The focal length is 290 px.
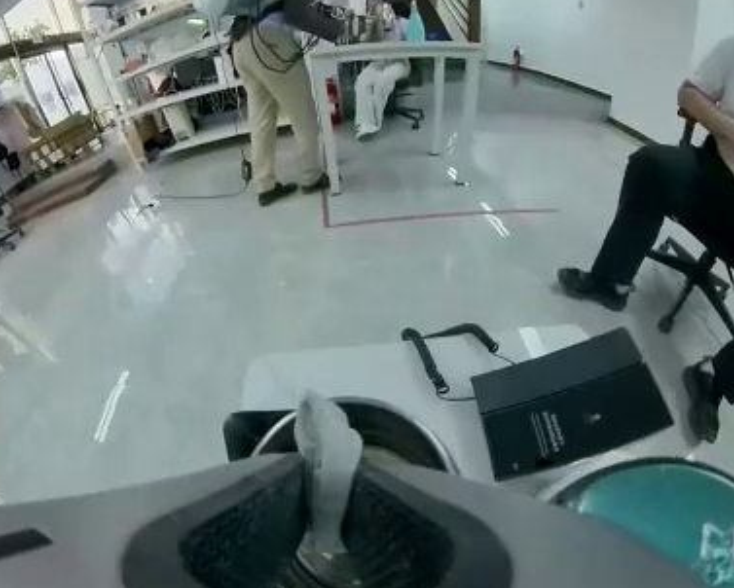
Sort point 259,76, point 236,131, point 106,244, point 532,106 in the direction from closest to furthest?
point 259,76
point 106,244
point 236,131
point 532,106

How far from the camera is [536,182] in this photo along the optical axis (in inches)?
68.03

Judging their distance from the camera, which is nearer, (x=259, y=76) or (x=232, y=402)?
(x=232, y=402)

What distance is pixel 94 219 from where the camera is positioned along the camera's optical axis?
1863 mm

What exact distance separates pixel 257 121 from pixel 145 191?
4.830 feet

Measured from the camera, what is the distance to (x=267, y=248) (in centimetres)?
134.4

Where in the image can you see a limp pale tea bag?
(324,444)

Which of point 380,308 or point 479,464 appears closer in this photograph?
point 479,464

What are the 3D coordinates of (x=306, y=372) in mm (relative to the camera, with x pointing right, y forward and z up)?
(-80, 377, -106)

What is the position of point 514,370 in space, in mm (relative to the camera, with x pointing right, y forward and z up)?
(177, 328, -89)

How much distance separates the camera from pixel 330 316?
1.040 meters

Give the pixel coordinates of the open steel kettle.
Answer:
[421,429]

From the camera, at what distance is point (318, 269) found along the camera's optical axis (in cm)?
121.9

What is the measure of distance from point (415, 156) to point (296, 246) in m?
1.237

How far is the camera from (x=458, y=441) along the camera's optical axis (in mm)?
307

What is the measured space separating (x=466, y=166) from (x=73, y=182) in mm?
4171

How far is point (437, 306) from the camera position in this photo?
3.454 feet

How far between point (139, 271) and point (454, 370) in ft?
5.354

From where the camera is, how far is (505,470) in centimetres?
26.8
